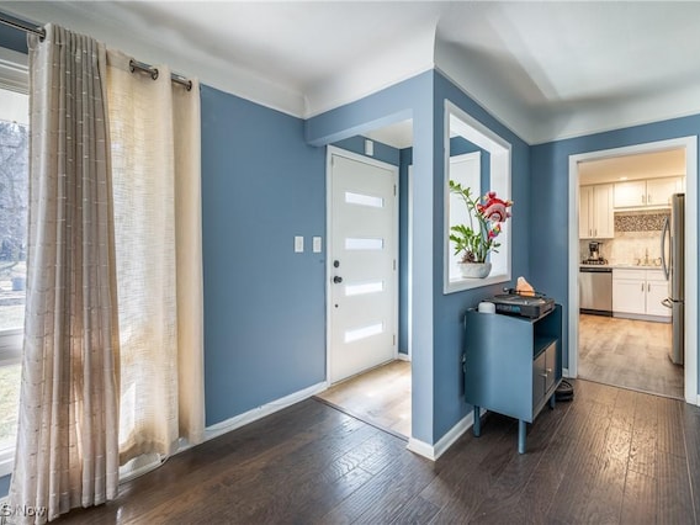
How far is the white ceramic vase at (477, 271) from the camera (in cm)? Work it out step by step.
Edge pixels: (458, 265), (491, 266)
True size ≈ 24.4 cm
Size in pixels = √((491 - 458)² + (266 - 265)²) = 33 px
Focal length ≈ 340 px
Depth = focal length · true size / size in pixels = 340 · 24.4 / 33 = 251.4 cm
